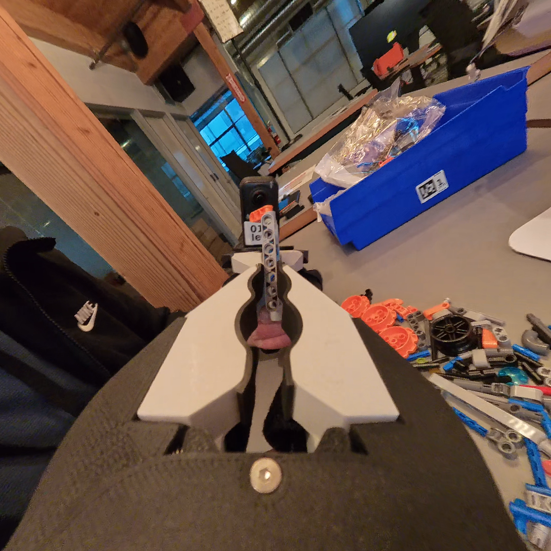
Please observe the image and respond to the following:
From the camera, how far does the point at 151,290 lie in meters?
0.731

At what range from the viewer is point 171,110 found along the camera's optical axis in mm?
5000

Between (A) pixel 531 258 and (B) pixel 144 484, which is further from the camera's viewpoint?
(A) pixel 531 258

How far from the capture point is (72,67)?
3.091 meters

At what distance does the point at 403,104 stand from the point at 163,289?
0.696 metres

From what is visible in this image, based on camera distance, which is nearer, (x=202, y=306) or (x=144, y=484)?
(x=144, y=484)

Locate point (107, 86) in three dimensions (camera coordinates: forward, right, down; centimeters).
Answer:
(351.5, -216.2, -238.9)

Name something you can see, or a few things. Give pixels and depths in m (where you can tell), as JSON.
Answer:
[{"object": "blue bin", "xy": [432, 177], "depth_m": 0.403}, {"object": "black wheel", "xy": [453, 333], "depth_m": 0.219}, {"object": "grey table", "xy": [449, 259], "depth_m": 0.315}, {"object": "thin grey holed beam", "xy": [269, 266]}]

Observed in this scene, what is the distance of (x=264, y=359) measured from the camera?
36.9 centimetres

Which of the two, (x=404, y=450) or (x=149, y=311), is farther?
(x=149, y=311)

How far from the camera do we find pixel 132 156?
404.4 cm

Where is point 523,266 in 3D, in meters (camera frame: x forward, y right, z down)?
(0.253, 0.228, -0.006)

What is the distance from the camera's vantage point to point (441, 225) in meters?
0.376

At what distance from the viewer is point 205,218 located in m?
4.765

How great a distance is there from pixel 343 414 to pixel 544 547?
160 millimetres

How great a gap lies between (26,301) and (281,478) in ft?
1.205

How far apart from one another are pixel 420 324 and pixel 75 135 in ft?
2.520

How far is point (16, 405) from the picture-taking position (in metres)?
0.229
